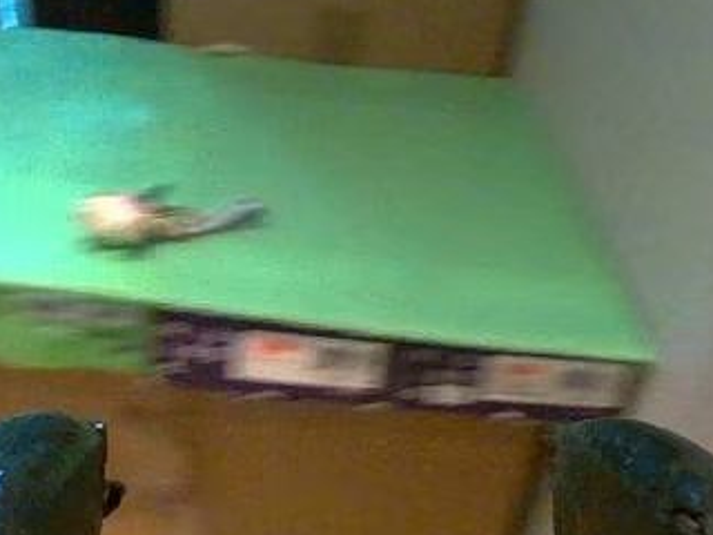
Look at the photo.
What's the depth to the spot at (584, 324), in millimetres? 496 millimetres
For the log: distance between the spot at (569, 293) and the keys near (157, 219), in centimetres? 23.5 centimetres
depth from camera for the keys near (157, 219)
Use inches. 19.7 inches
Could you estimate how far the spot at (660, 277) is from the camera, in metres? 0.499 metres
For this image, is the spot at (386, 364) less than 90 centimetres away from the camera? yes
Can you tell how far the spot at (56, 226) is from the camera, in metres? 0.497 metres
